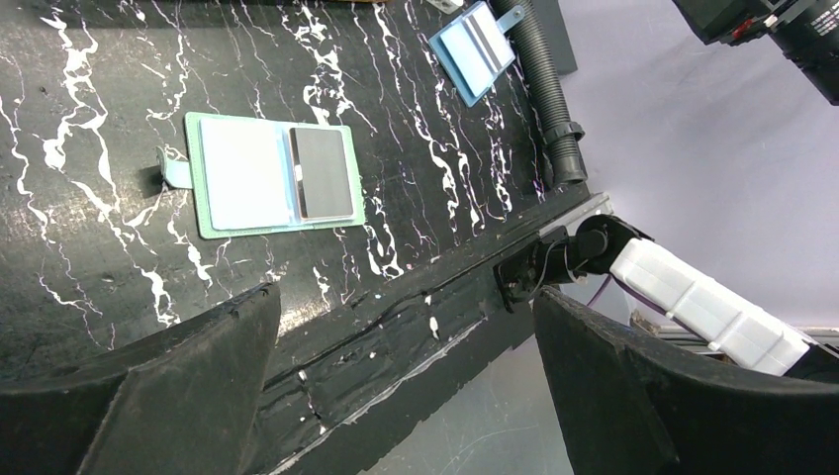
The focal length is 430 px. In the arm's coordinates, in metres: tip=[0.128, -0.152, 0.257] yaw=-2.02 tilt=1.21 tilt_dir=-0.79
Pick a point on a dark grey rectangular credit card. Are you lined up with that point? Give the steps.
Dark grey rectangular credit card: at (319, 157)
Going straight down, the gripper lands at: (196, 310)
Gap right in the image ≈ 0.092 m
Gap up in the image ≈ 0.147 m
Image right, in the arm's axes = (cos(yaw), sin(yaw)) = (cos(-2.02), sin(-2.02)) = (-0.434, -0.901)
Image up, in the arm's axes = (-sin(yaw), cos(yaw)) = (0.901, -0.434)
Move = gap right × image right + gap up × image up = 0.092 × (-0.434, -0.901) + 0.147 × (0.901, -0.434) = (0.093, -0.147) m
Target = tip + move = (0.128, -0.152) + (0.093, -0.147) = (0.221, -0.299) m
Distance to move = √(0.093² + (-0.147)²) = 0.174 m
Lined up (within 0.02 m)? 0.174 ≥ 0.02, so no
